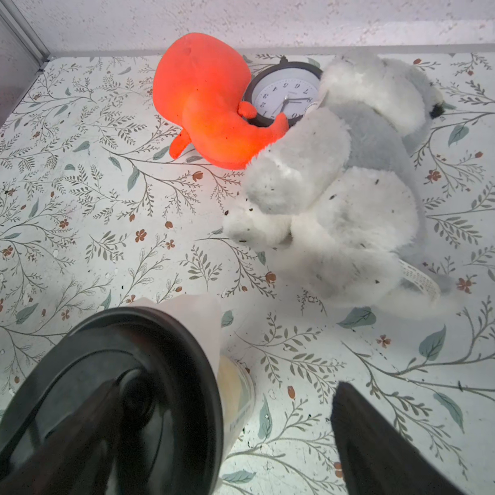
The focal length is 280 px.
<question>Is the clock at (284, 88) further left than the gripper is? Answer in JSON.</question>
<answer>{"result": false}</answer>
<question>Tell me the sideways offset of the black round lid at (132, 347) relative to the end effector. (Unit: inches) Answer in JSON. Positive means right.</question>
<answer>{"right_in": -1.5}</answer>
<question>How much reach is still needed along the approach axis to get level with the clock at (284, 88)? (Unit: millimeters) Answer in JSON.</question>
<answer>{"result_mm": 354}</answer>
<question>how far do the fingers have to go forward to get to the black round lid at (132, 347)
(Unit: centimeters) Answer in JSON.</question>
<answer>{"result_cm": 1.8}</answer>
